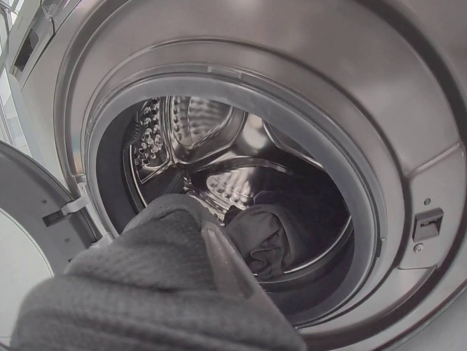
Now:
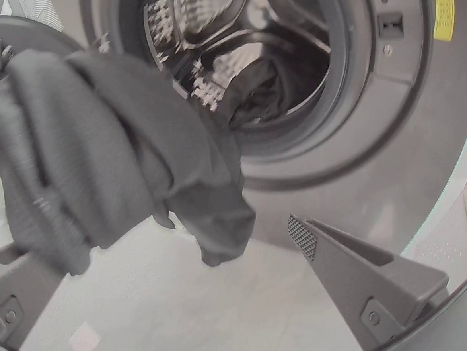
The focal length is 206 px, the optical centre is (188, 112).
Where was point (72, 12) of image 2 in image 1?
[48, 142]
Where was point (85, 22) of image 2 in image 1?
[61, 155]
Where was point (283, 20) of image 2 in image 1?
[284, 146]
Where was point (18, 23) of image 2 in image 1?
out of view
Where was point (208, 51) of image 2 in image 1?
[201, 171]
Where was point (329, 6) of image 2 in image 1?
[360, 215]
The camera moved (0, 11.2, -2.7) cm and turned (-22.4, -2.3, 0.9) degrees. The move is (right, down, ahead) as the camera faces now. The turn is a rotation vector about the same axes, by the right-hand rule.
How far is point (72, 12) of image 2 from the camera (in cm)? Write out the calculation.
Same point in image 1: (48, 142)
Lens distortion: too large to triangulate
Depth ~ 32.2 cm
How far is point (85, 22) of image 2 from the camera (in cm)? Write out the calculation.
Same point in image 1: (61, 155)
Lens distortion: too large to triangulate
Depth ~ 32.0 cm
